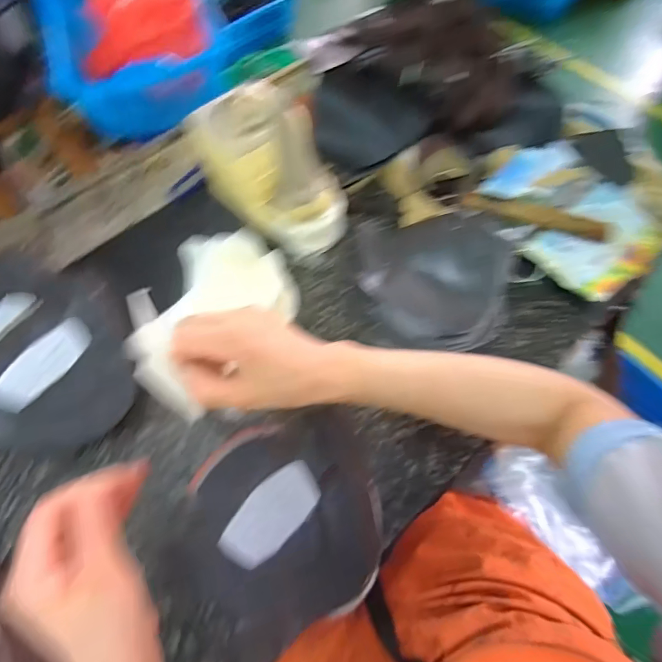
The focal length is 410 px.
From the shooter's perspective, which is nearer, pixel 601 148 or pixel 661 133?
pixel 601 148

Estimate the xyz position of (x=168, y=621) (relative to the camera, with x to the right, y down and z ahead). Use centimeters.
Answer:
(-15.1, 26.9, 37.8)

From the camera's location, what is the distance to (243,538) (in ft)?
1.251

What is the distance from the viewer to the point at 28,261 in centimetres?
50.5

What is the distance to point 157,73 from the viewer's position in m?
0.941

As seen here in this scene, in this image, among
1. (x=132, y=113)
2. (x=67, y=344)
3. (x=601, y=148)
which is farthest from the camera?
(x=132, y=113)

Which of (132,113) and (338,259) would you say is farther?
(132,113)

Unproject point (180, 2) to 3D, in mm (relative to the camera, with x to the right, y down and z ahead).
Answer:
(-372, -816, 1016)

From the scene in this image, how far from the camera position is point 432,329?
476mm

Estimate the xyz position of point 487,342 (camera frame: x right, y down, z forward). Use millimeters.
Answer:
(183, 13, 478)

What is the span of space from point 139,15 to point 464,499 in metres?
1.298

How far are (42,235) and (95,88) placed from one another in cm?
63.8

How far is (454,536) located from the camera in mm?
507

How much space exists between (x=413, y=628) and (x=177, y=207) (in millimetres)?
612

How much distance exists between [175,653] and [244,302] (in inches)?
13.68

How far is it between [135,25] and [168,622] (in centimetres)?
125.1

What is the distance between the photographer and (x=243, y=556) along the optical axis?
375mm

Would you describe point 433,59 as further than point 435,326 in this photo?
Yes

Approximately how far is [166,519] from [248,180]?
1.293 ft

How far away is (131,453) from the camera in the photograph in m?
0.438

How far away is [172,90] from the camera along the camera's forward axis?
0.969 meters

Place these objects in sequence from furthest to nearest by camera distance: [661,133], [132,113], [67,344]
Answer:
1. [661,133]
2. [132,113]
3. [67,344]

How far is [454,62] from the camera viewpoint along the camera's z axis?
537mm
